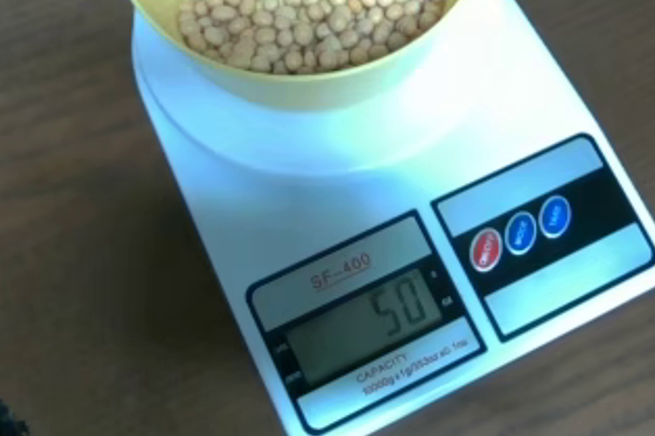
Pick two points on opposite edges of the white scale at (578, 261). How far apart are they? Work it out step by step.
Real span ≈ 15.0 cm
Edges: (207, 247), (559, 71)
Span in pixels = √((559 - 207)² + (247 - 71)²) = 394 px
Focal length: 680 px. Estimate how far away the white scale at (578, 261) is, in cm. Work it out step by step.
Depth = focal length · real span / span in pixels = 680 · 15.0 / 394 = 25.9 cm
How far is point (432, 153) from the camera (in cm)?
25.0
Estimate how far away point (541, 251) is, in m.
0.243
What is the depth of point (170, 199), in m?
0.268
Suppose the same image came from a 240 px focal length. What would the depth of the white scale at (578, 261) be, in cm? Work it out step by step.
Depth = focal length · real span / span in pixels = 240 · 15.0 / 394 = 9.1 cm
